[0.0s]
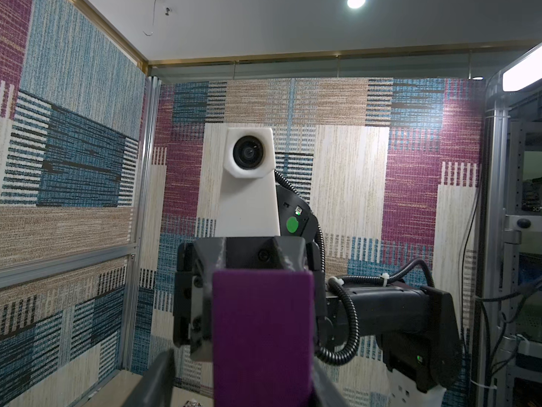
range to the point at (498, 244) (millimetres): 714
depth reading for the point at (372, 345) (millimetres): 761
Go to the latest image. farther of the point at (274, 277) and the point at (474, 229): point at (474, 229)
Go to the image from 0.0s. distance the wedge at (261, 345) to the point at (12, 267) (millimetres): 646
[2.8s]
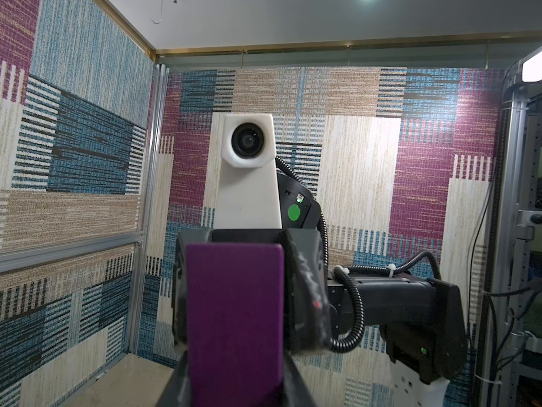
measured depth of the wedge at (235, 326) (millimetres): 74
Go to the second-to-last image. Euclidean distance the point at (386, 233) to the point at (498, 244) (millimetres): 243
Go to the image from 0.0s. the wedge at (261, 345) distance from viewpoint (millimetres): 72
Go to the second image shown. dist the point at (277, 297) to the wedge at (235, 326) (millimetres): 15
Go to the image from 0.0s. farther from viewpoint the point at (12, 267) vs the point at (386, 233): point at (386, 233)
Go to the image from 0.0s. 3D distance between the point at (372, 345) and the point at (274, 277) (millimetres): 818
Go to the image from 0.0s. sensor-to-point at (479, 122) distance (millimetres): 752
